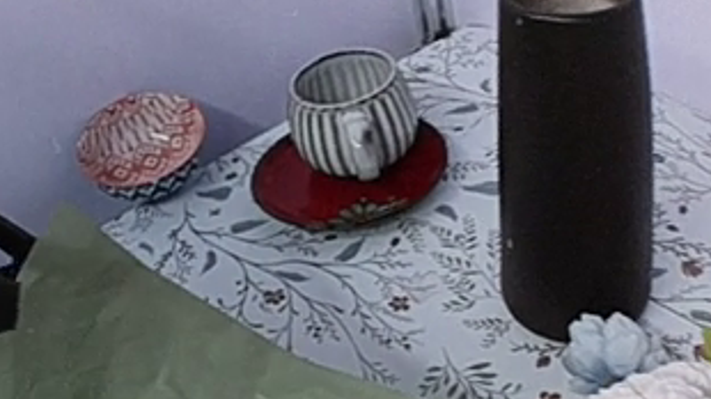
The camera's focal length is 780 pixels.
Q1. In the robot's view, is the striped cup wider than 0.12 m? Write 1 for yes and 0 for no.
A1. 0

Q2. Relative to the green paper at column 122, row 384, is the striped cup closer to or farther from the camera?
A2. Farther

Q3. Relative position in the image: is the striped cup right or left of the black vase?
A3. Left

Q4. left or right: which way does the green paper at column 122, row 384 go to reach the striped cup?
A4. Right

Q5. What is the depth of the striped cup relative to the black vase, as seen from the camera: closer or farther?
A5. Farther

